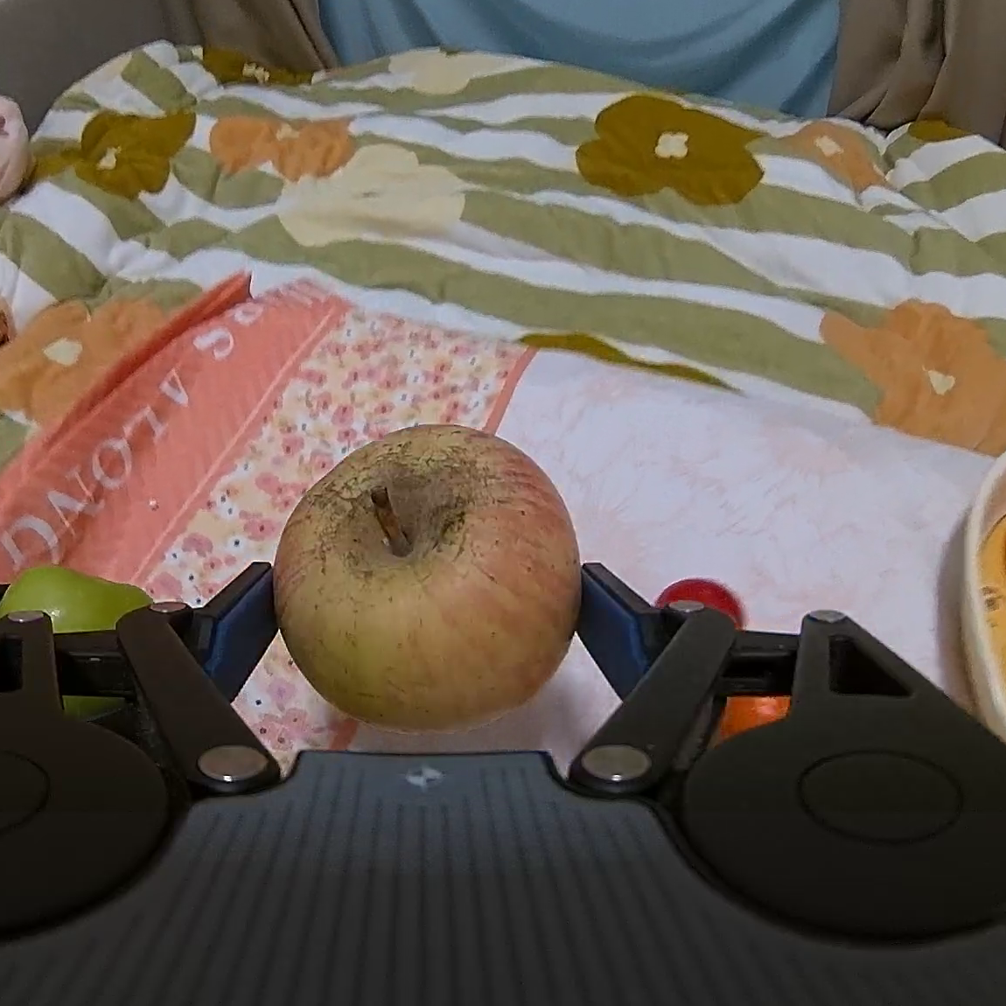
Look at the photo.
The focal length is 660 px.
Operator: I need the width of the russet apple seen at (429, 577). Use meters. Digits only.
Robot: 0.060
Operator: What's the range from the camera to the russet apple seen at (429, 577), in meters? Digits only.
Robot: 0.111
